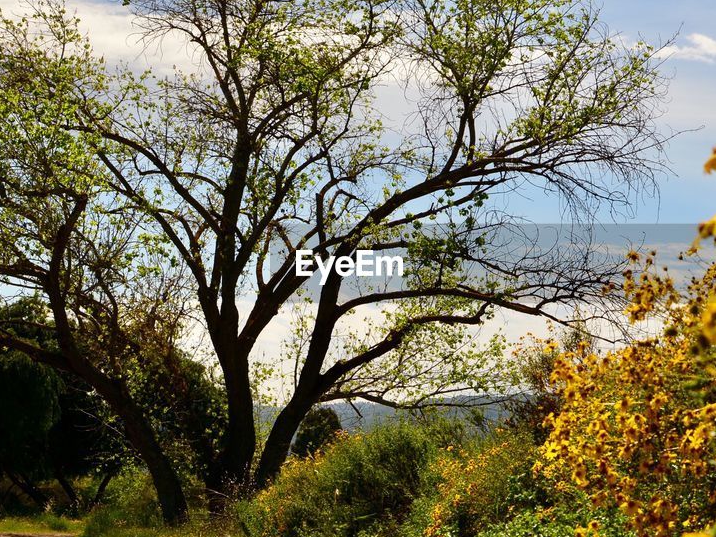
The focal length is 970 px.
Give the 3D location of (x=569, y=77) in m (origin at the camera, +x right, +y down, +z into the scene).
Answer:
(3.32, -3.01, 14.96)

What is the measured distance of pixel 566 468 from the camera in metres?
6.07

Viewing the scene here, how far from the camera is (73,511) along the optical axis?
1124 inches

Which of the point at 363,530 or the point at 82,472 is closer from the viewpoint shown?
the point at 363,530

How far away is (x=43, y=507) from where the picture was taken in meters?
29.4

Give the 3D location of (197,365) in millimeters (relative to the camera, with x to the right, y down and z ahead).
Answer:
(-3659, 2232, 22850)

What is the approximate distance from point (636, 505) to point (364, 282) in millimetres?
13384

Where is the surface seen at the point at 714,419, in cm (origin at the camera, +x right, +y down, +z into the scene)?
(140, 59, 368)

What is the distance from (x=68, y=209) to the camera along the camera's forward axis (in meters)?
16.5

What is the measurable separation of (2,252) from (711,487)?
14844 mm

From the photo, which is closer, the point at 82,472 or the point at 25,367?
the point at 25,367

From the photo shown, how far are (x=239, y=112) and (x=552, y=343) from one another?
12.4 meters

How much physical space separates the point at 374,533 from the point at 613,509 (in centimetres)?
434

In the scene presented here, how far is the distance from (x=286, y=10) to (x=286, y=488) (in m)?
8.37

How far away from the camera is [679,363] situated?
167 inches

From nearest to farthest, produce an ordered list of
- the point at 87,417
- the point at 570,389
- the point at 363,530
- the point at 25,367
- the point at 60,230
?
1. the point at 570,389
2. the point at 363,530
3. the point at 60,230
4. the point at 25,367
5. the point at 87,417

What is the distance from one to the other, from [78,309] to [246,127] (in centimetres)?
454

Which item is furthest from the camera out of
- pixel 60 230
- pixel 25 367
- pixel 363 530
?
pixel 25 367

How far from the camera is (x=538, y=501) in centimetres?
788

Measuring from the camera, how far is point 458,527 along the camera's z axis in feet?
26.9

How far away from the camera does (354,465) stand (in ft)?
36.4

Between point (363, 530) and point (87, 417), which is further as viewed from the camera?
point (87, 417)

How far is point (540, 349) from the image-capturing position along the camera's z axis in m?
14.6
